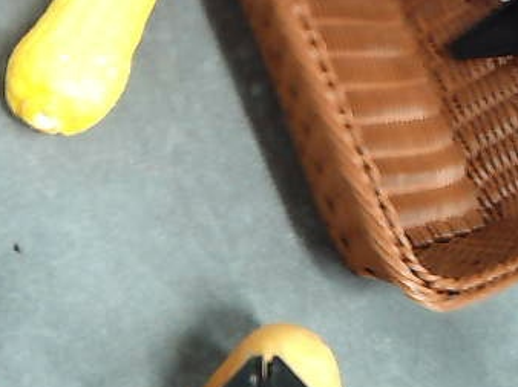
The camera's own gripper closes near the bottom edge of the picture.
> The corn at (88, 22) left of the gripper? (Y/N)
Y
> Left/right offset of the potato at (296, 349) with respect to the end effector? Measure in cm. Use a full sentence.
For the fingers to line up with the potato at (296, 349), the hand should shift 1.3 centimetres right.
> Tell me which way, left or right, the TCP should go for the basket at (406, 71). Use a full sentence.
From the hand's current position, the basket at (406, 71) is to the right.
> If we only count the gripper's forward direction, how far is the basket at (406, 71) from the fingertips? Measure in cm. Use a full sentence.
Counting only the direction the gripper points, the basket at (406, 71) is ahead of the jaw tips by 34.9 centimetres.
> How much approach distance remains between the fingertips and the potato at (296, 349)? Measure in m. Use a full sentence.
Looking down the gripper's axis, the fingertips are behind the potato at (296, 349) by 0.128 metres.
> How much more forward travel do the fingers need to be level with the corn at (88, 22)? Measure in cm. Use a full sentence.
The remaining forward travel before the fingers are even with the corn at (88, 22) is 18.9 centimetres.
